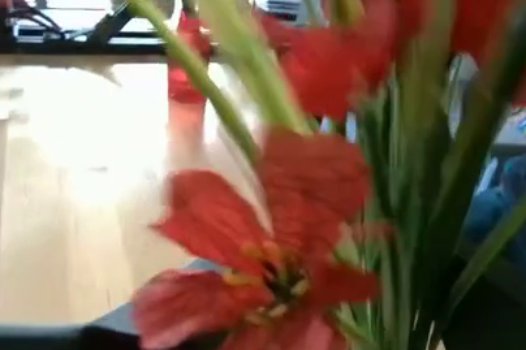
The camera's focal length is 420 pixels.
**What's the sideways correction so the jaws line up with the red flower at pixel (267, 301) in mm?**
left 17

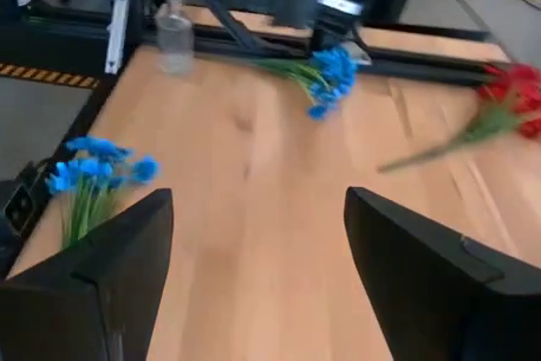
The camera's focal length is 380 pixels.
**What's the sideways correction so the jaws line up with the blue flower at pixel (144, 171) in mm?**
left 107

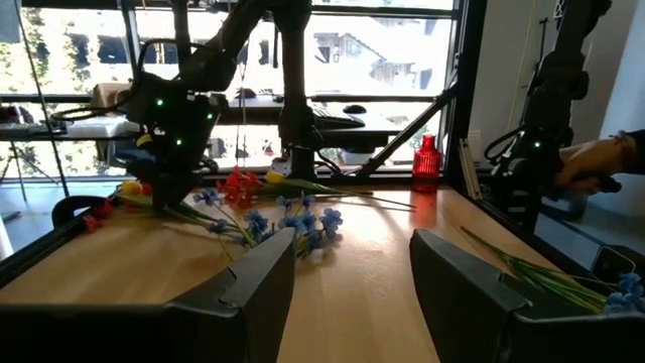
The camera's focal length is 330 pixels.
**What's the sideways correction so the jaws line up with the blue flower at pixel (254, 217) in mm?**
left 127

